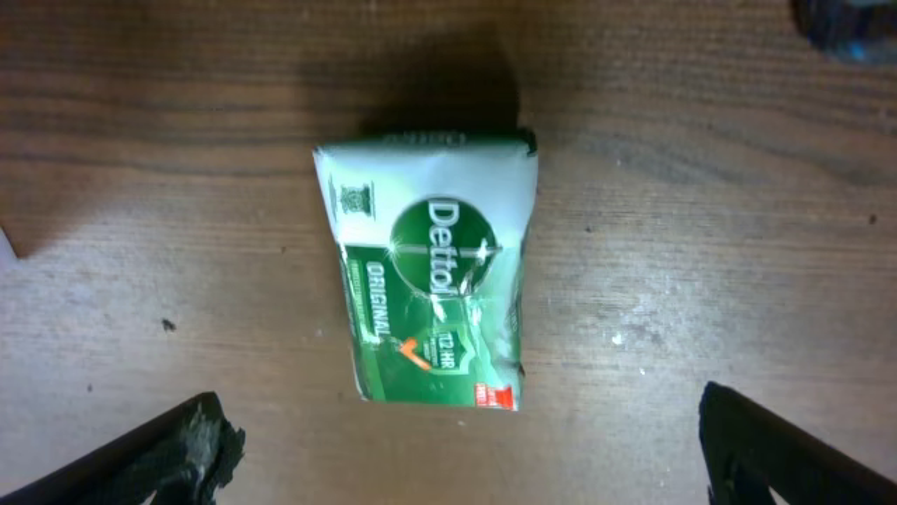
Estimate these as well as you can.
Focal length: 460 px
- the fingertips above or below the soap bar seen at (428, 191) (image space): Below.
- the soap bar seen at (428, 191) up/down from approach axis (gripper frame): Up by 3.8 cm.
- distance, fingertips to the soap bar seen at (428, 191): 5.2 cm.
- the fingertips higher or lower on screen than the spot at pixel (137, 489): Higher.
